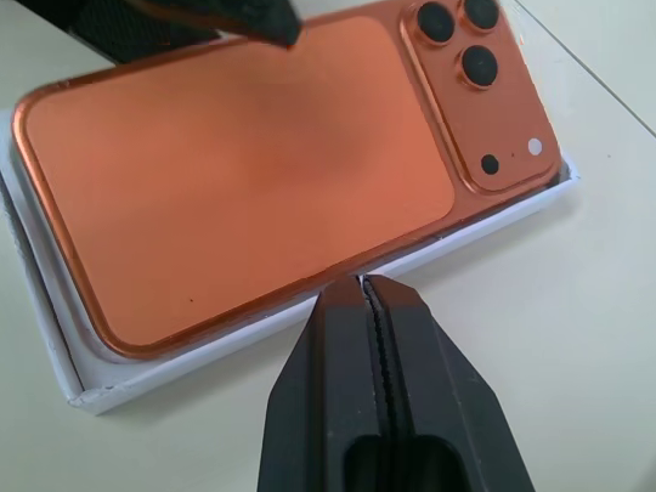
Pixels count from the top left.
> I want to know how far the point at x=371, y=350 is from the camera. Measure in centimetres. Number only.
7.1
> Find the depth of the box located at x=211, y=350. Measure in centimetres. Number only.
13.6
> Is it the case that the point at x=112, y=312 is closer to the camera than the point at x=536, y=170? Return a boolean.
True
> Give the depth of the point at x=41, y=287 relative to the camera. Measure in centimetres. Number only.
13.2
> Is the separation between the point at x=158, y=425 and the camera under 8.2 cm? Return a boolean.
False
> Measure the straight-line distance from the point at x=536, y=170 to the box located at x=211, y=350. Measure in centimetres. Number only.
13.0
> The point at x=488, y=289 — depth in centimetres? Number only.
19.3
